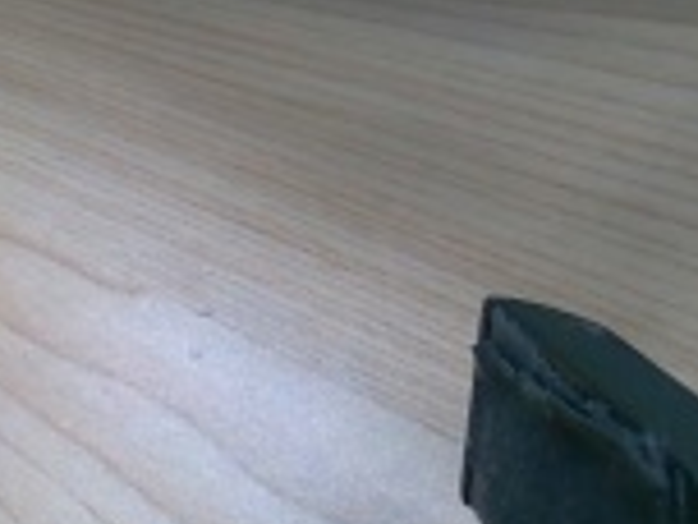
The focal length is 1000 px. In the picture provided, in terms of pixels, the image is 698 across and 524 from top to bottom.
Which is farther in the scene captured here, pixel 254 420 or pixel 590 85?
pixel 590 85

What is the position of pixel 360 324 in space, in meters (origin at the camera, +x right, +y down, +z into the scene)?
(0.001, 0.010, 0.162)

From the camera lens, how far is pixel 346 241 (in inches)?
6.73

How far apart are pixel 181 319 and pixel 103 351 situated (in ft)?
0.048

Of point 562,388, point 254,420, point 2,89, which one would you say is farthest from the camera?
point 2,89

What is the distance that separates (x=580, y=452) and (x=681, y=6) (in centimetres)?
12.3

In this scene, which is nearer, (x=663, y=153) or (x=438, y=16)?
(x=663, y=153)

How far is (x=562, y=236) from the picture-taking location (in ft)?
0.541

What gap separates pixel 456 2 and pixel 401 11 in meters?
0.010

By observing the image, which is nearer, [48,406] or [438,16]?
[48,406]

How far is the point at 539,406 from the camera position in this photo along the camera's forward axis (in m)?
0.090

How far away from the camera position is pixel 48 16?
0.218 meters

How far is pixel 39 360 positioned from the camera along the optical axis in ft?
0.550

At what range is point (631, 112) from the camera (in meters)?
0.176

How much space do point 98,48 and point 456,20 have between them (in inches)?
2.87

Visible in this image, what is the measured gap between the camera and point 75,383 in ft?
0.539

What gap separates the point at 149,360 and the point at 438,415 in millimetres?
48

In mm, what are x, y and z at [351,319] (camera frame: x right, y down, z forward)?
(0, 9, 163)

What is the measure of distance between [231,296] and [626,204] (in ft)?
0.207

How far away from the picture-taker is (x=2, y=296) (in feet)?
0.580

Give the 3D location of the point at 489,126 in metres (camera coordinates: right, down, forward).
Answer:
(0.022, -0.023, 0.179)

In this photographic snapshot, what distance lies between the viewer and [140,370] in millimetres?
163

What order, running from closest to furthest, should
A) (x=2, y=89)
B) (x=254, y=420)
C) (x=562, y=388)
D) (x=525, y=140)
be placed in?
(x=562, y=388), (x=254, y=420), (x=525, y=140), (x=2, y=89)
